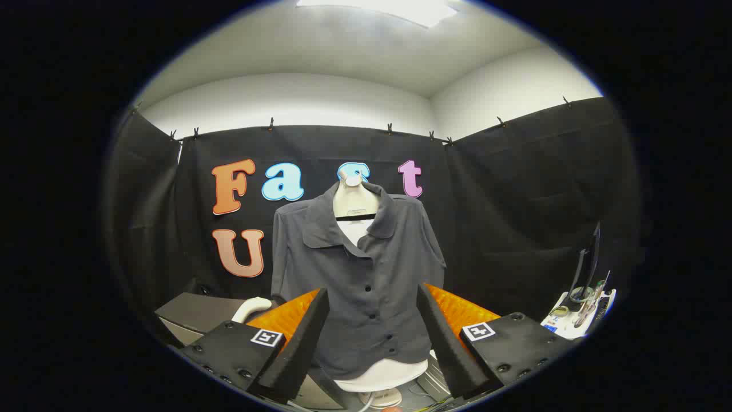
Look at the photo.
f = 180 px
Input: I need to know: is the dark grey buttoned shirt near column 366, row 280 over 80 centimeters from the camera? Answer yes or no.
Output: no
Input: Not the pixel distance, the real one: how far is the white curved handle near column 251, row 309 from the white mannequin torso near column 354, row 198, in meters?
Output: 0.556
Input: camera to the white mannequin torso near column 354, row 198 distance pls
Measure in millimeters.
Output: 463
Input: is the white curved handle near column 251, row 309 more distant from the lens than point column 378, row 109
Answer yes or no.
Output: no
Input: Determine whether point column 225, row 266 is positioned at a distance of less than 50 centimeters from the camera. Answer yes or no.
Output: no
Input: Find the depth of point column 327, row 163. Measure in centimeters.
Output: 107.6
